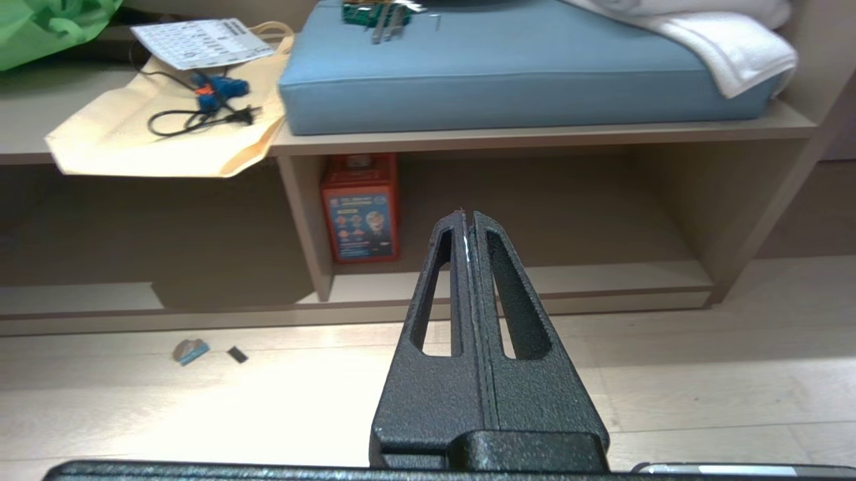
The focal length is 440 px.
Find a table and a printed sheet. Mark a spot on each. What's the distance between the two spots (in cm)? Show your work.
Table: pixel (535, 133), depth ≈ 63.8 cm
Printed sheet: pixel (200, 41), depth ≈ 82.2 cm
Difference in the image plane ≈ 63.1 cm
Depth difference = 82.2 - 63.8 = 18.4 cm
Straight-line distance = √(difference in the image plane² + depth difference²) = √(63.1² + 18.4²) = 65.7 cm
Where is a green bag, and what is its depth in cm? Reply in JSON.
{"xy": [47, 27], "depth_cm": 74.0}
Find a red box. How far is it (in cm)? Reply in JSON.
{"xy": [360, 207], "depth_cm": 83.5}
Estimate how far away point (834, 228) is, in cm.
109.5
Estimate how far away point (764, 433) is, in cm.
73.5
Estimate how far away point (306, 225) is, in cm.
72.3
